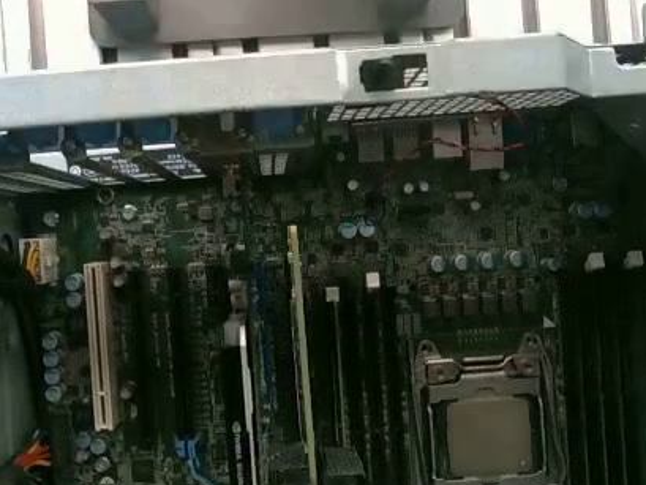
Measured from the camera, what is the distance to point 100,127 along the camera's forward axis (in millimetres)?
208

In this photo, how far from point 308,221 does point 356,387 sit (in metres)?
0.09

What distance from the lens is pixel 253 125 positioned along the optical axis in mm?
218

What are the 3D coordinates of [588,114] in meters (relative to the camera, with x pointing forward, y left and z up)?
(0.319, -0.131, 0.063)

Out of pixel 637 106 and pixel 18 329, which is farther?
pixel 18 329

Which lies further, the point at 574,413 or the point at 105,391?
the point at 574,413

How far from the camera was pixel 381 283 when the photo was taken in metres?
0.33

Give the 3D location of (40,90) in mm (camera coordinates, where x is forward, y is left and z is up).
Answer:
(174, 82, 44)

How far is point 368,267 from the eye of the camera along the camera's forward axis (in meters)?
0.34

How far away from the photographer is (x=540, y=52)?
18.7 centimetres

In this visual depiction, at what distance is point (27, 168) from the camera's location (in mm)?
224

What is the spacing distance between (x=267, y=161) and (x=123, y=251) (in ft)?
0.35

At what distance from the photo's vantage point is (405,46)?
7.27 inches

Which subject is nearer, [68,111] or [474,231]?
[68,111]

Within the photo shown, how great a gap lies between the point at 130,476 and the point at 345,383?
12.4cm

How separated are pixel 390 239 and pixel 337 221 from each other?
0.098 ft

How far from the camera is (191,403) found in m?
0.33

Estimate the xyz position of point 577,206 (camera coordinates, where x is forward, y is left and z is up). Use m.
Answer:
(0.344, -0.135, 0.019)

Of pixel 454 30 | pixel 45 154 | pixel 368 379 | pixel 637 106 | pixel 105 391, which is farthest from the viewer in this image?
pixel 454 30

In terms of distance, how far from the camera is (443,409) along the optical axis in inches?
13.20

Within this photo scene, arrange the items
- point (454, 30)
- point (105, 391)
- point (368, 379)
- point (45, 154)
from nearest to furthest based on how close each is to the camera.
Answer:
point (45, 154), point (105, 391), point (368, 379), point (454, 30)

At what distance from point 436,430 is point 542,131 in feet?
0.55

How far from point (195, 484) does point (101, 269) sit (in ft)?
0.41
